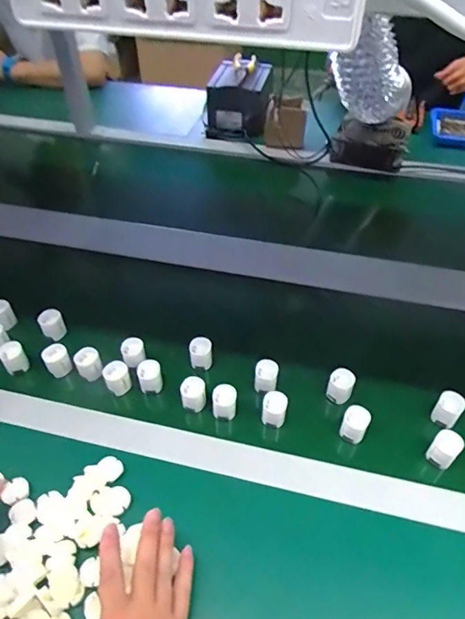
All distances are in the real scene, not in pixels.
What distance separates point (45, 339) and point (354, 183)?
2.476 feet

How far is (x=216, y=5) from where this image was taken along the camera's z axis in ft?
0.662

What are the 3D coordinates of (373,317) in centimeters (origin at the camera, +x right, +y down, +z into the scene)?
(34.5, 1.9, 111.7)

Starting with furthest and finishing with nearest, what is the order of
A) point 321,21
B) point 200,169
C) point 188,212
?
point 188,212, point 200,169, point 321,21

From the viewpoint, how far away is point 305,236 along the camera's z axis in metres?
1.123

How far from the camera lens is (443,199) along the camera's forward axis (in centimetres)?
112.1

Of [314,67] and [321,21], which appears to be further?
[314,67]

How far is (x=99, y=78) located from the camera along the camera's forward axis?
1.532 m

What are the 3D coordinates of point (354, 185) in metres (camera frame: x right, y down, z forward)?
(0.283, -0.286, 1.055)

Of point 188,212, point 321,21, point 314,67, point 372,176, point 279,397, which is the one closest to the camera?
point 321,21

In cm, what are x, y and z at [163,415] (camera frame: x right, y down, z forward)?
(-9.2, 14.1, 60.3)

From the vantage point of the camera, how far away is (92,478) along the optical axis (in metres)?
0.496

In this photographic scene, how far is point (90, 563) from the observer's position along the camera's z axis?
44.2 cm

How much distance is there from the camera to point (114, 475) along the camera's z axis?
1.649 feet

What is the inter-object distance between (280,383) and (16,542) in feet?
1.107

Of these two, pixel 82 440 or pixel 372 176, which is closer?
pixel 82 440

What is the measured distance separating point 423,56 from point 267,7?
3.967 feet

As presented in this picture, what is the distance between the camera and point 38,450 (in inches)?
21.52

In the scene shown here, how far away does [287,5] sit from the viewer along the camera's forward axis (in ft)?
0.637

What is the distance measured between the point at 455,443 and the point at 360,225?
2.340 feet

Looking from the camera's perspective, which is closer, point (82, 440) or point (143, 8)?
point (143, 8)

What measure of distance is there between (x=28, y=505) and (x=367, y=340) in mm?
865

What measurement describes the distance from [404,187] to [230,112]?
0.454 m
